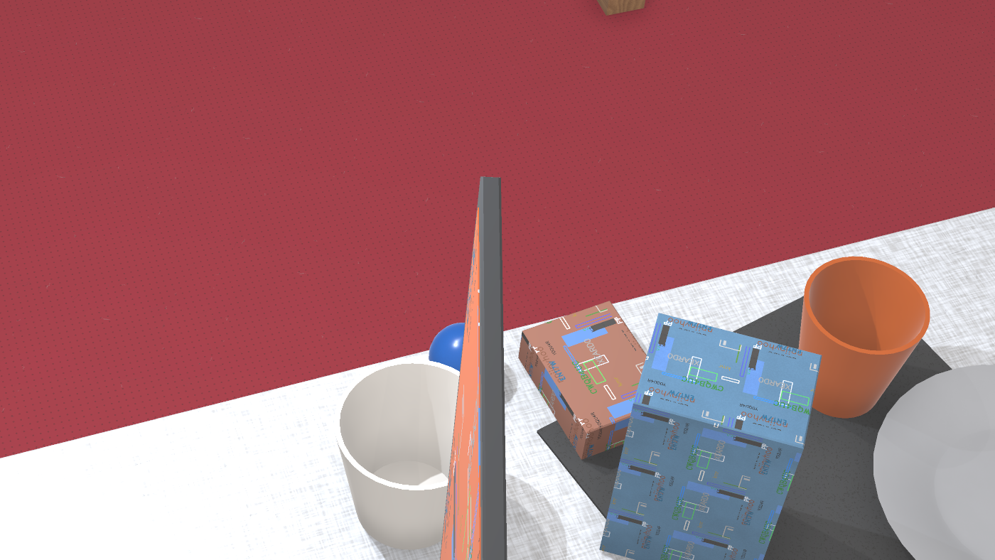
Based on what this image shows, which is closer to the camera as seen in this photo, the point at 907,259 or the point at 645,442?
the point at 645,442

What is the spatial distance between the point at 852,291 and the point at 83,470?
1.593ft

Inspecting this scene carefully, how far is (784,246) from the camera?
2.296m

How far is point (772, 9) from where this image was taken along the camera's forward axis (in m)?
2.592

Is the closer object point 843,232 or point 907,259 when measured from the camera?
point 907,259

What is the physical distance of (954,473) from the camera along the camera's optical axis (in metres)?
1.116

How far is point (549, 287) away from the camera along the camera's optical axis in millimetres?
2221

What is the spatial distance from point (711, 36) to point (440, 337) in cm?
151.8

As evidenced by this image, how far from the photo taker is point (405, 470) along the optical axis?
1087 millimetres

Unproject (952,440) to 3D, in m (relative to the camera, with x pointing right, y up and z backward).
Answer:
(0.285, -0.100, -1.131)

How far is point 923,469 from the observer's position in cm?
111.2

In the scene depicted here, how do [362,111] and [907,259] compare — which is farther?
[362,111]

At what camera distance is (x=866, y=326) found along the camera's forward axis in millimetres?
1152

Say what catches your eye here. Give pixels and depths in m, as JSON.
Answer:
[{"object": "box", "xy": [709, 445], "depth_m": 0.961}]

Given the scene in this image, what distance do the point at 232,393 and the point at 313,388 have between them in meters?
0.974

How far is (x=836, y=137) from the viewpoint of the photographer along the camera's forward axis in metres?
2.433

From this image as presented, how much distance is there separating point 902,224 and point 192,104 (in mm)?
940

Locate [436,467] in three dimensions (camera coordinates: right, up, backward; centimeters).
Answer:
(-3.7, -11.3, -108.9)
